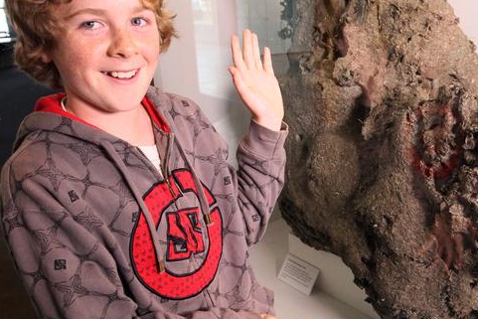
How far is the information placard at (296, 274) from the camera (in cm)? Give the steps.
Opposite edges: (281, 265), (315, 282)
Actual size: about 12.3 cm
Size in the image = sqrt((315 - 281)^2 + (282 - 265)^2) = 38 px
Focal length: about 520 px
Depth = focal length * actual size / size in the image = 520 * 12.3 / 38 = 168.3 cm
